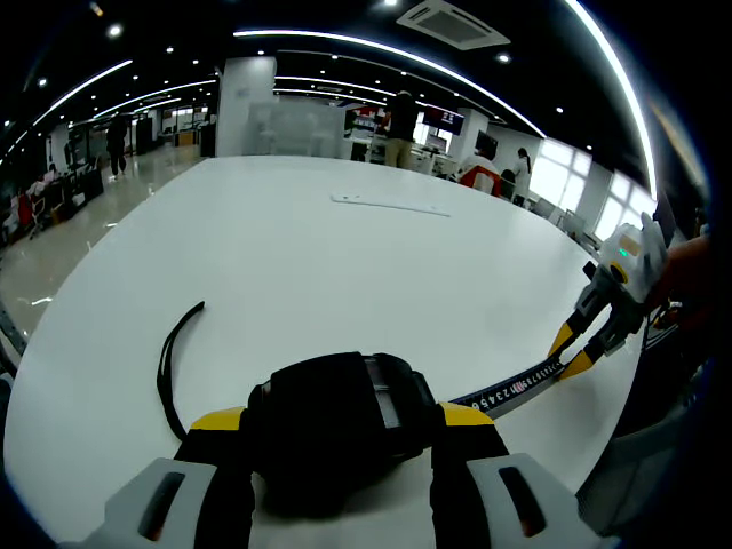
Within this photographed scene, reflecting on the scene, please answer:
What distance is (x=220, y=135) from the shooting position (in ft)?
12.98

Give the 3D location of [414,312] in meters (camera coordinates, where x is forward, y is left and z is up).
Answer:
(0.244, -0.062, -0.025)

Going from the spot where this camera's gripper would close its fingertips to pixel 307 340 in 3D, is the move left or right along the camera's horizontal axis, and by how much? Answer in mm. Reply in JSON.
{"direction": "left", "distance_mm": 42}

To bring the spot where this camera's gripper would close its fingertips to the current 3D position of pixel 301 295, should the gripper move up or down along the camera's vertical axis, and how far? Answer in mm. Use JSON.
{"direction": "up", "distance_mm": 52}

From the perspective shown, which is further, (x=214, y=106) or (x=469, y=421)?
(x=214, y=106)

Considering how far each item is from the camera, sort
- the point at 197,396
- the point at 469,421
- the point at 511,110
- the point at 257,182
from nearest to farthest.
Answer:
the point at 469,421 < the point at 197,396 < the point at 257,182 < the point at 511,110

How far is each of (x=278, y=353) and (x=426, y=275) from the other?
0.21 m

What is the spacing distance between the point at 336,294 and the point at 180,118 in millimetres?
6698

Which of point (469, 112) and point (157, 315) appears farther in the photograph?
point (469, 112)

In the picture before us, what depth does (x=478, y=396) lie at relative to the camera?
0.16 m

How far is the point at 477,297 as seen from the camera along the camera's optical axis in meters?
0.29

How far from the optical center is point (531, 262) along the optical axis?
1.474 ft

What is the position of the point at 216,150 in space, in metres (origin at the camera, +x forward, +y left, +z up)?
(4.118, 3.046, 3.072)

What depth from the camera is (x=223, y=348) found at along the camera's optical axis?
17.0 centimetres

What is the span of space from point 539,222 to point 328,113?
120.4cm

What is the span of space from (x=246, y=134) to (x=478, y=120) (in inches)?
271.10

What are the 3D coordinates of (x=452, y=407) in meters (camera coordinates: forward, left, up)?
(0.092, -0.043, -0.053)

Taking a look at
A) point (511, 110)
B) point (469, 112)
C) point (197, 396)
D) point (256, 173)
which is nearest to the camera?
point (197, 396)

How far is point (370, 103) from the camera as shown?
5.08 meters

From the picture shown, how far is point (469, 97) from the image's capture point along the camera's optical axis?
13.527ft

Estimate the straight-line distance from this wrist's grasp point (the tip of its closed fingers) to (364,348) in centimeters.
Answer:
8.3

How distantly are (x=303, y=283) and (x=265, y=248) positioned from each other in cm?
8.3

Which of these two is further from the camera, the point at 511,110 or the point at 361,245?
the point at 511,110

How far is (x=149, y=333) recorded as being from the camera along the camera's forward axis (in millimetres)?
157

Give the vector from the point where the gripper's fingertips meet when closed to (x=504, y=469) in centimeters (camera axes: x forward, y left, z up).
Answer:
(-6.7, -4.3, 0.3)

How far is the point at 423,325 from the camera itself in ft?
0.76

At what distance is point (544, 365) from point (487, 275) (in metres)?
0.18
